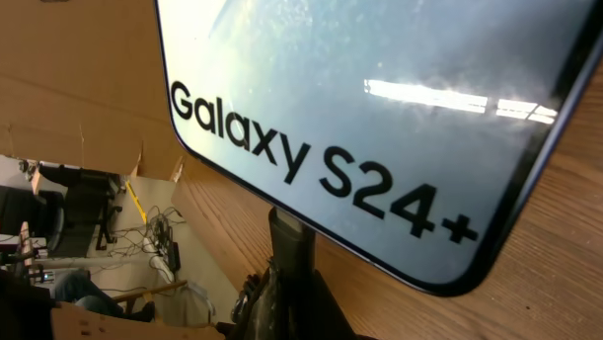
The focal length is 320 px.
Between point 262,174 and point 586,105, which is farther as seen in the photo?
point 586,105

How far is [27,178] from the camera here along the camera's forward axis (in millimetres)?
3148

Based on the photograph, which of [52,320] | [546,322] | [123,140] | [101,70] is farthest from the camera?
[123,140]

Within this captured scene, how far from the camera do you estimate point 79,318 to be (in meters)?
0.243

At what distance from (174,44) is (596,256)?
380 millimetres

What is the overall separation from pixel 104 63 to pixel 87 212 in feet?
10.959

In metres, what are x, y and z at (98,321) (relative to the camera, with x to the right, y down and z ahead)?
(-0.161, 0.120, 0.253)

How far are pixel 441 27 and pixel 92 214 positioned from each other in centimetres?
402.3

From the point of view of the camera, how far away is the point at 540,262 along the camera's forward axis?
0.312 meters

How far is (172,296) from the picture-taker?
2398 millimetres

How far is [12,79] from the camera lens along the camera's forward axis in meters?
0.539

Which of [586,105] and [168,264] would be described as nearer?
[586,105]

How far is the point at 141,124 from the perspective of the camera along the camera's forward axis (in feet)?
2.339

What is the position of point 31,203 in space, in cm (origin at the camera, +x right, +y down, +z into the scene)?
(-254.4, 31.1, 299.1)

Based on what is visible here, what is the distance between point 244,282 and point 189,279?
1891mm

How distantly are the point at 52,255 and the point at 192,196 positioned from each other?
10.328 ft

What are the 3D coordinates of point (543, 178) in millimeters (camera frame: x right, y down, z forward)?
(245, 8, 321)

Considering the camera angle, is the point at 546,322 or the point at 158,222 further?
the point at 158,222

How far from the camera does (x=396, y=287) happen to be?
1.337 ft

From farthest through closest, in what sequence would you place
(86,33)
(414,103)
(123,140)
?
(123,140) > (86,33) > (414,103)

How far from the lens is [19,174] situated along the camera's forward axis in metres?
3.123

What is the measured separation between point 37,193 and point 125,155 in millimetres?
3200

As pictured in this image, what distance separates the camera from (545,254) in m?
0.311
